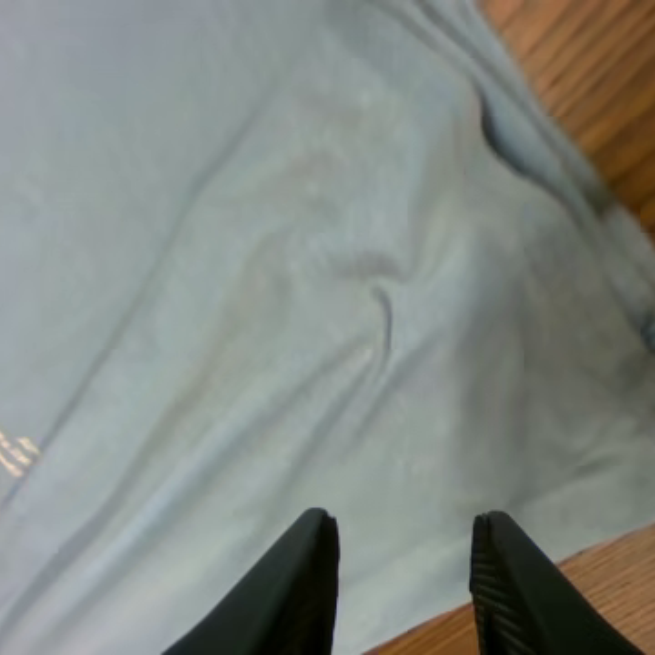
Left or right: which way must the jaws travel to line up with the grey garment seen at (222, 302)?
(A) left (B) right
(A) left
